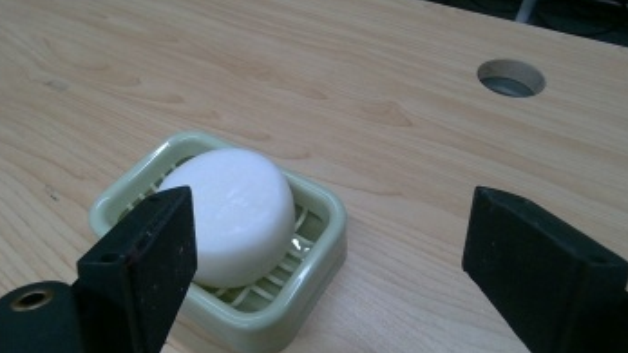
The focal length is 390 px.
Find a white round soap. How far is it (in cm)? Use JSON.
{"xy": [236, 181], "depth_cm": 18.4}
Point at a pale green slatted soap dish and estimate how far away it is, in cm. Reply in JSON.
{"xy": [254, 314], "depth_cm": 16.5}
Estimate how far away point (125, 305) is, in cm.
6.7
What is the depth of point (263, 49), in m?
0.346
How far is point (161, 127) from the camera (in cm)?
29.0
